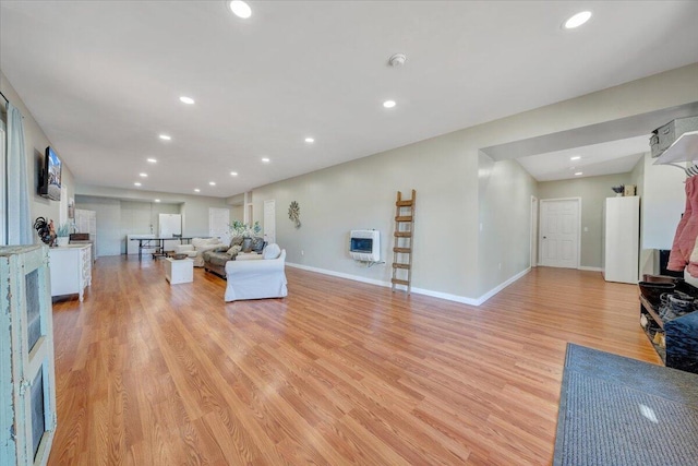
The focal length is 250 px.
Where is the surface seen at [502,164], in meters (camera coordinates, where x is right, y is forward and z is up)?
(2.81, 4.62, 1.26)

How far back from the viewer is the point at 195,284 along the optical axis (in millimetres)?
4953

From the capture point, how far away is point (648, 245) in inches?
174

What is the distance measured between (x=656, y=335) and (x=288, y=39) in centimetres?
446

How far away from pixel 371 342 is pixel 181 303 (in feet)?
9.51

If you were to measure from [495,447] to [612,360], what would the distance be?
5.72 feet

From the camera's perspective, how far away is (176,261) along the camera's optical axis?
4871mm

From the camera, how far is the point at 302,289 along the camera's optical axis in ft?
15.1

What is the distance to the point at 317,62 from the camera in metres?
2.30

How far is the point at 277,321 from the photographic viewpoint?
3.08m

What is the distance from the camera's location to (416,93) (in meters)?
2.80

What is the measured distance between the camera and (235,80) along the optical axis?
2562 millimetres

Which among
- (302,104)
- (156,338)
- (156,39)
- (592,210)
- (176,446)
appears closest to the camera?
(176,446)

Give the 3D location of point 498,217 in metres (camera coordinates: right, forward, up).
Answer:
(2.71, 4.56, 0.28)

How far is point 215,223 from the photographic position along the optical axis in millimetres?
11602

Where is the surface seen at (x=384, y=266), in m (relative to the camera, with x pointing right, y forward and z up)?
(0.70, 4.96, -0.66)

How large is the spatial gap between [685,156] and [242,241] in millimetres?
6928

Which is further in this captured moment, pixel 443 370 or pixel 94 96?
pixel 94 96

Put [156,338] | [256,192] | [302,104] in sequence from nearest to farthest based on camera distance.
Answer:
[156,338], [302,104], [256,192]

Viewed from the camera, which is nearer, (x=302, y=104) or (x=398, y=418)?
(x=398, y=418)

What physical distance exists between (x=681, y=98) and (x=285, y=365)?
14.1 ft

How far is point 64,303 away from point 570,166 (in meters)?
9.87
